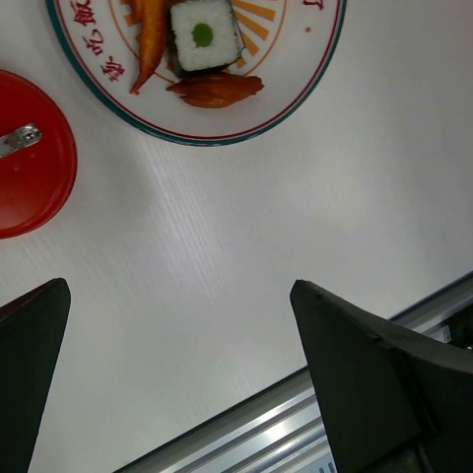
Seen from the wrist camera, the plate at pixel (290,34) is offset from the fingertips by 74 millimeters to the right.
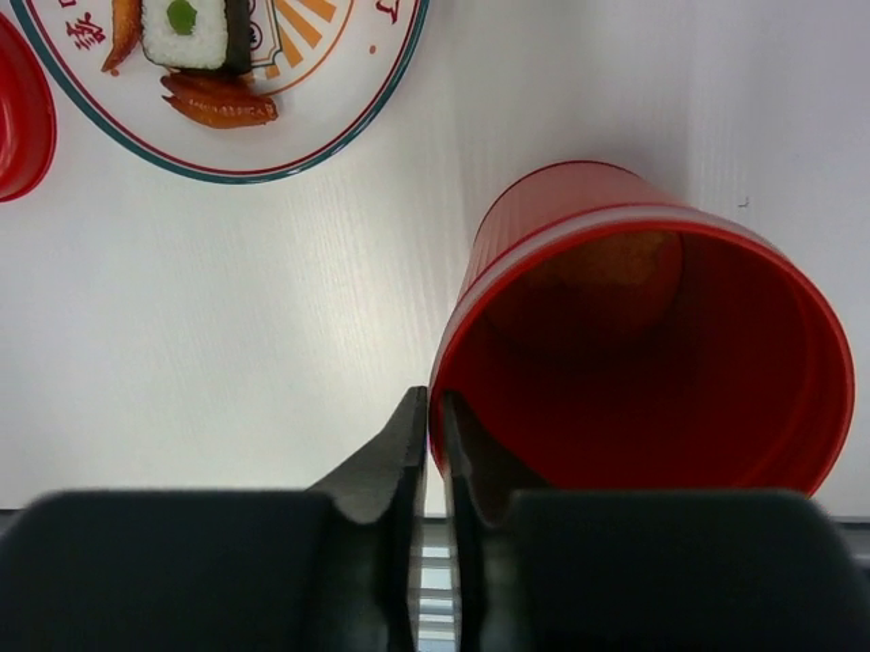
Seen from the wrist camera, the food at pixel (188,34) is offset from the fingertips by 109 millimeters to the left.
